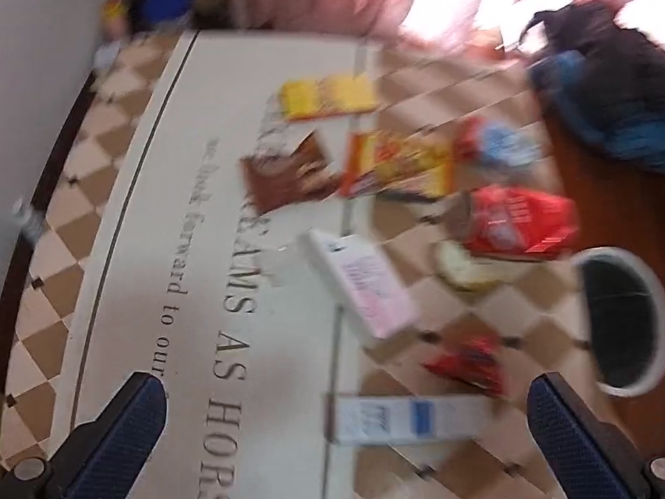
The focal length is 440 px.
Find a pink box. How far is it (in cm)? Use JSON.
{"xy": [366, 281], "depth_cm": 35.9}
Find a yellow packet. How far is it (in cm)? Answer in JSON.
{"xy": [327, 97], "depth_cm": 47.6}
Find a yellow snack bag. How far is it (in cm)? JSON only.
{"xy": [399, 167], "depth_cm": 43.4}
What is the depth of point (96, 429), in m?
0.080
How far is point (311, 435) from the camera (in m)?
0.333
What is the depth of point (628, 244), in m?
0.988
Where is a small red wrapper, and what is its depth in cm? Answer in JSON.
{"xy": [467, 360], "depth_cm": 35.4}
